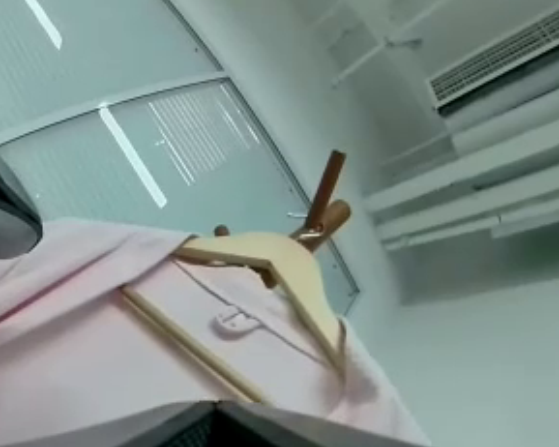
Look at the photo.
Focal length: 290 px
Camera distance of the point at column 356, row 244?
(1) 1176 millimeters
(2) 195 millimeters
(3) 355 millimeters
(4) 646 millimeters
(1) 1176 millimeters
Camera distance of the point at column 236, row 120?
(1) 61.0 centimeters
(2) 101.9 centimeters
(2) 101.9 centimeters
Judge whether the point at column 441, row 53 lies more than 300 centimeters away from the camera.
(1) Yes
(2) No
(2) No
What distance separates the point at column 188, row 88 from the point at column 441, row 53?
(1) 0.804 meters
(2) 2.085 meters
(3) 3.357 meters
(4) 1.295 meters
(4) 1.295 meters
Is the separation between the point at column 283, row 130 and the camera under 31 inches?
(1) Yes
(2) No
(2) No
